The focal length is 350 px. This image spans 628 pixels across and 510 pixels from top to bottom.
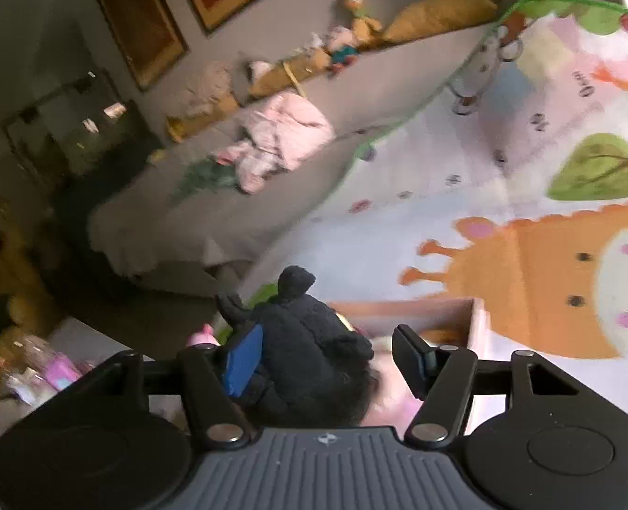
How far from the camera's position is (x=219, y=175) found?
1.438 meters

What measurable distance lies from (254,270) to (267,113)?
2.950 ft

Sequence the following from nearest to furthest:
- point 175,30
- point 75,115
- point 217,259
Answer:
1. point 217,259
2. point 175,30
3. point 75,115

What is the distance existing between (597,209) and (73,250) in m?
2.589

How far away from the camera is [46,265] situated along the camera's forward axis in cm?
199.7

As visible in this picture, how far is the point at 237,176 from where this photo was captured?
4.228 ft

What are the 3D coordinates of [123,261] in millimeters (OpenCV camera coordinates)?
(-1102, 42, 1799)

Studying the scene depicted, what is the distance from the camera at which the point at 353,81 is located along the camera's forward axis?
1.179 m

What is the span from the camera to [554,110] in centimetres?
40.3

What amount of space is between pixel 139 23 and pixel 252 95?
3.938 ft

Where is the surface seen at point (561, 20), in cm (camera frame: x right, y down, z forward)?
(40.5, -38.8, 36.0)

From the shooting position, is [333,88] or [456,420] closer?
[456,420]

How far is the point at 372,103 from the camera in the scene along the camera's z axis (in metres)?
1.191

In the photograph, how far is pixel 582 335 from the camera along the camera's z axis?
20.6 cm

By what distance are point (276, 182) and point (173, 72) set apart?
53.79 inches

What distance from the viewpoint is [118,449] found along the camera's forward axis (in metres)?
0.047

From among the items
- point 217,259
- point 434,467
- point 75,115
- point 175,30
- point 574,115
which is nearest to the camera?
point 434,467

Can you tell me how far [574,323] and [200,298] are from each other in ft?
5.351

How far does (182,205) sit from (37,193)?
57.97 inches

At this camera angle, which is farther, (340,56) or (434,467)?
(340,56)

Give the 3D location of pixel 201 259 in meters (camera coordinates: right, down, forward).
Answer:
(-0.445, 0.020, 1.321)

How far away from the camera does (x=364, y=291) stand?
1.243 ft

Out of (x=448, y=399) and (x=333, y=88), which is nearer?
(x=448, y=399)
